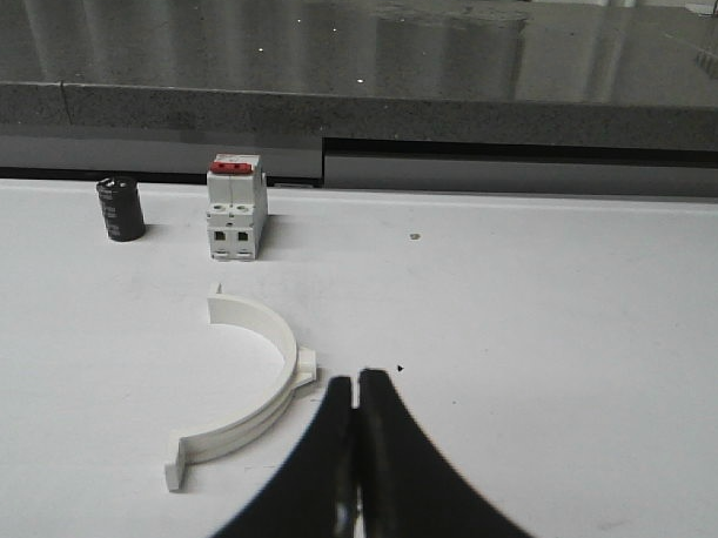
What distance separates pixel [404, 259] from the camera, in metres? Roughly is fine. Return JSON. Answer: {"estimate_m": 0.47}
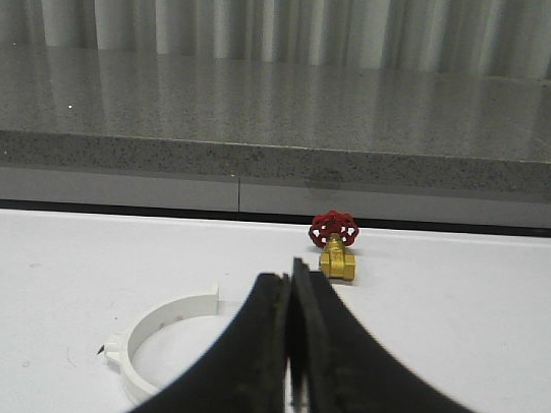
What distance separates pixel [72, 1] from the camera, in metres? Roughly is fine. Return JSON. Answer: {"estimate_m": 1.11}
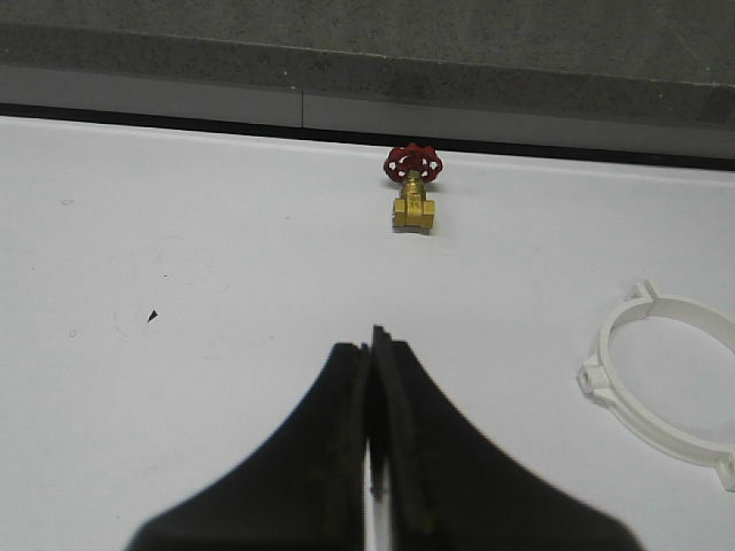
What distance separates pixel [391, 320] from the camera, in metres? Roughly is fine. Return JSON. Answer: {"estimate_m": 0.41}
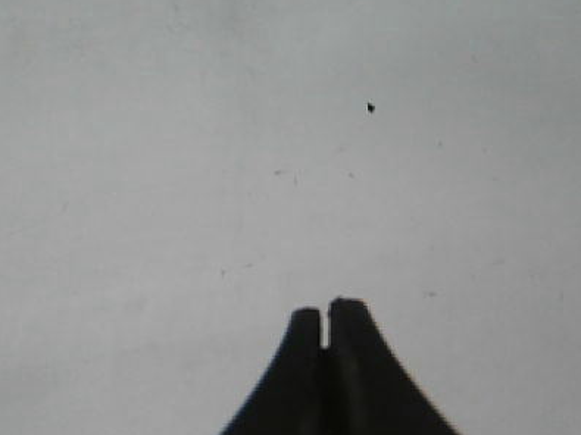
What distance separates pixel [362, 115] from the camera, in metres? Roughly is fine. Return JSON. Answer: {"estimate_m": 0.37}
